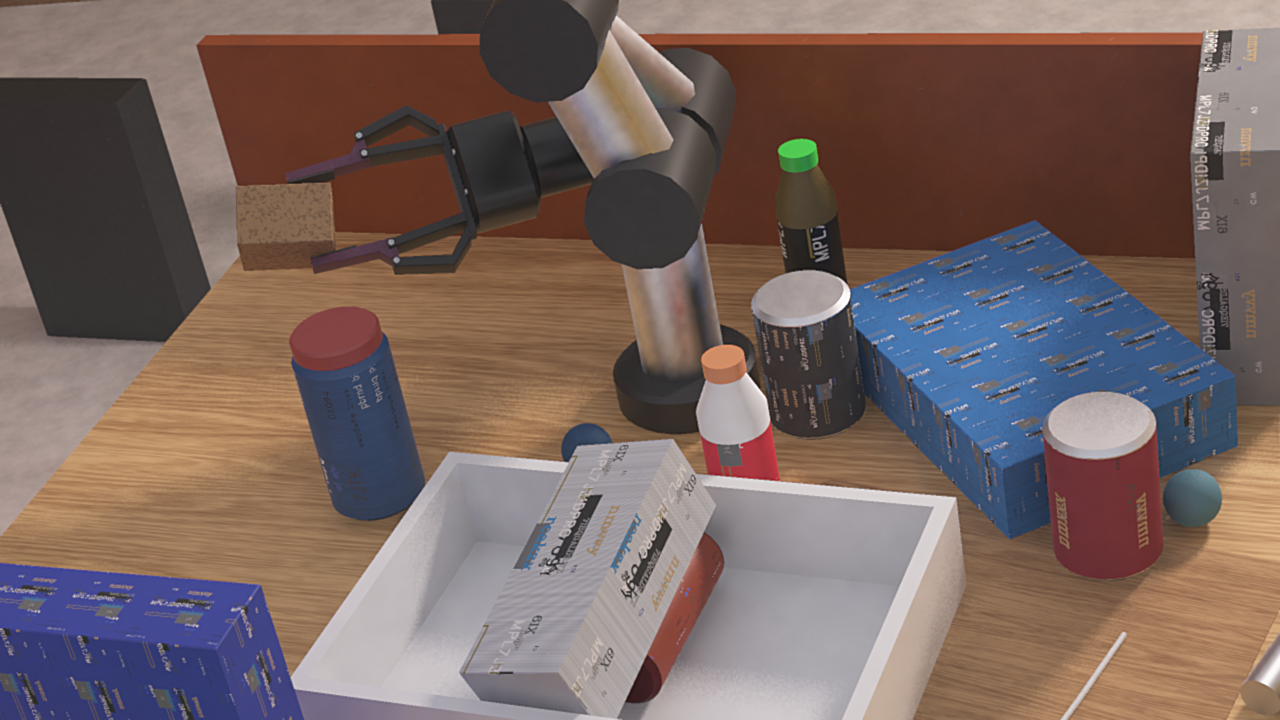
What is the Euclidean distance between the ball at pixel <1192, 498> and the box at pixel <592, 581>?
approx 1.4 ft
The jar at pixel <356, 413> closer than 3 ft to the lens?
no
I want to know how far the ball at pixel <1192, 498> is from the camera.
5.4 ft.
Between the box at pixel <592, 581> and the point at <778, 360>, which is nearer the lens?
That's the box at pixel <592, 581>.
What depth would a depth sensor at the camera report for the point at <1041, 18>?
Depth: 12.7 ft.
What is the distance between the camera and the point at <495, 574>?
It's about 5.7 ft away.
